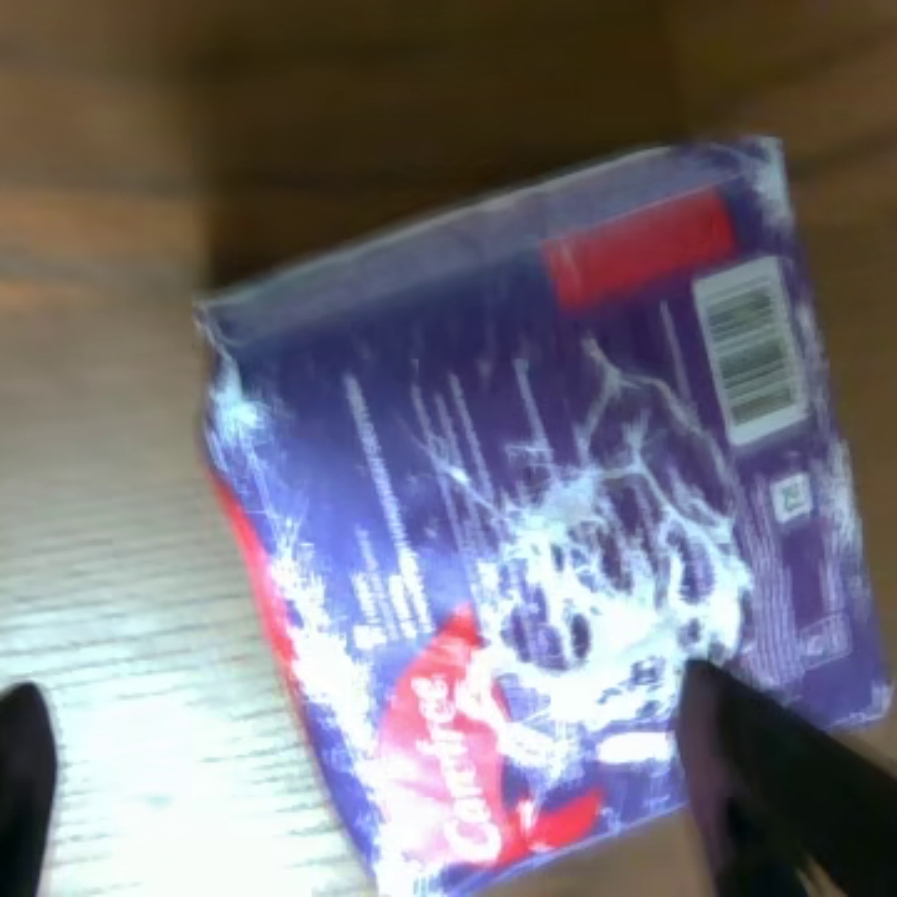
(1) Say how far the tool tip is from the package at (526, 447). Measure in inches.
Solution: approx. 2.8 inches
